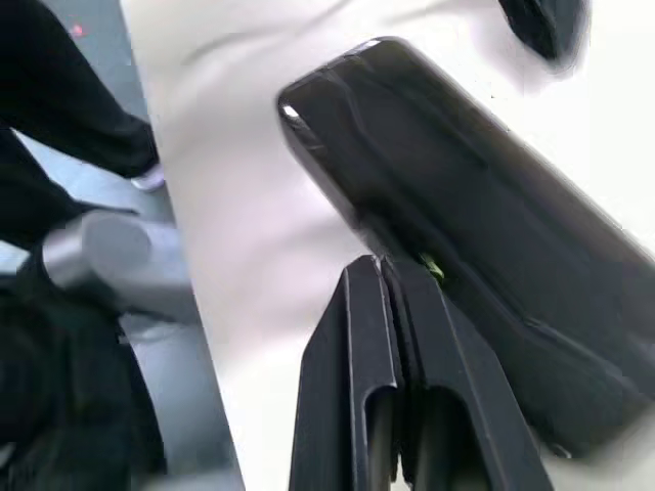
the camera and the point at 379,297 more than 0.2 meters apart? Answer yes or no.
No
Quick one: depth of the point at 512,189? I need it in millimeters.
Roughly 113 millimeters from the viewpoint.
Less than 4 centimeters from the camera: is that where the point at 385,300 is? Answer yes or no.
No
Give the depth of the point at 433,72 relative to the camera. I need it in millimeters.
The point at 433,72 sits about 139 millimeters away.
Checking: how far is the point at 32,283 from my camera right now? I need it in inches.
13.0 inches from the camera.
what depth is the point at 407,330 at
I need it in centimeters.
Close to 6.6 centimeters.
